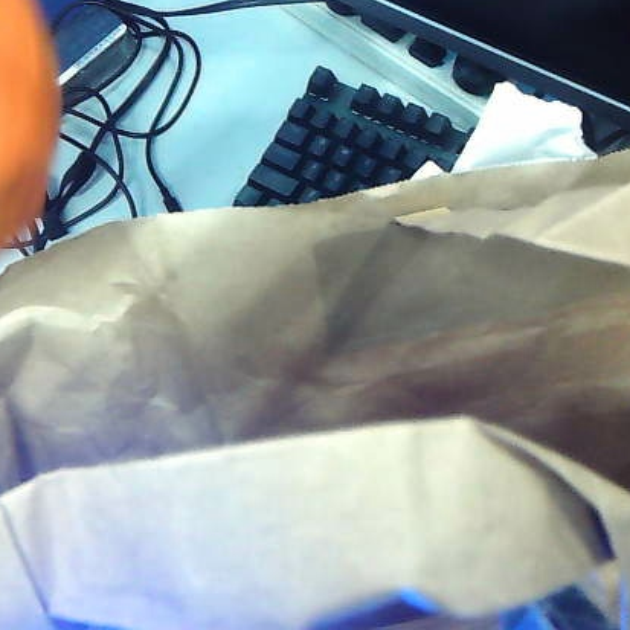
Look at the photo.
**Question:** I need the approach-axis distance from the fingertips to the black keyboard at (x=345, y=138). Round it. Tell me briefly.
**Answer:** The black keyboard is 42 cm ahead.

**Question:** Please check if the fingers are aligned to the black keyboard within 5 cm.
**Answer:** nope

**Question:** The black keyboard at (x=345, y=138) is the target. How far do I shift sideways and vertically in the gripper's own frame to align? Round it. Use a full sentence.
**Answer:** The gripper should go 4 cm to the right and 11 cm down.

